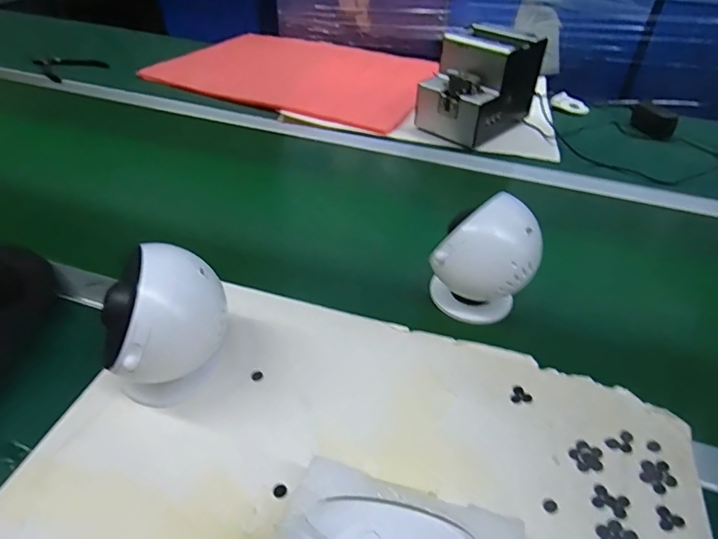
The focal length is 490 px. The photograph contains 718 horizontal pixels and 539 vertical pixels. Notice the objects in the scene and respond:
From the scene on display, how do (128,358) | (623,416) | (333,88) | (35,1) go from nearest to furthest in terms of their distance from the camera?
1. (128,358)
2. (623,416)
3. (333,88)
4. (35,1)

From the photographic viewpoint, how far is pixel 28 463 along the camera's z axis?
369 millimetres

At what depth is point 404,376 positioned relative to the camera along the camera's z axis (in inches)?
17.80

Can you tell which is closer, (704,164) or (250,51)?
(704,164)

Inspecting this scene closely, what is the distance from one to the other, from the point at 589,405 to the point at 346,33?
104.8 cm

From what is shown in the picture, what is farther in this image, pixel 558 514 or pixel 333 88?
pixel 333 88

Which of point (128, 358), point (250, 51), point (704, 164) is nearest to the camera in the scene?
point (128, 358)

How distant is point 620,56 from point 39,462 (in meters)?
1.196

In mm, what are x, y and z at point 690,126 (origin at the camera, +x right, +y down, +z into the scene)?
(631, -271, 934)

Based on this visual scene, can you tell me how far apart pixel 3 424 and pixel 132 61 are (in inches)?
34.47

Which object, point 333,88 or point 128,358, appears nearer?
point 128,358

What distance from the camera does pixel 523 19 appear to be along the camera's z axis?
104.3 centimetres

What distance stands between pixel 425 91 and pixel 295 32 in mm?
551

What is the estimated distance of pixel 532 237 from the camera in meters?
0.452

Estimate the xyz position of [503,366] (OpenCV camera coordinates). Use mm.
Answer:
(134, 89, 455)

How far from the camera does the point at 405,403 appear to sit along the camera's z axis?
0.432m

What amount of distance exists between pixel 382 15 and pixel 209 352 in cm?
99.4

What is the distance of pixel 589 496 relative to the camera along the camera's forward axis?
36.9 cm

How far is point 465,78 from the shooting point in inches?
30.94

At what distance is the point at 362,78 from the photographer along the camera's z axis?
3.314ft

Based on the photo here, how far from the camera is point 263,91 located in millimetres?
1033

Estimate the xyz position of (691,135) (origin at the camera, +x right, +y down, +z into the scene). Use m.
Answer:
(0.605, -0.244, 0.892)

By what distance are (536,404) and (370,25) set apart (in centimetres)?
101.1
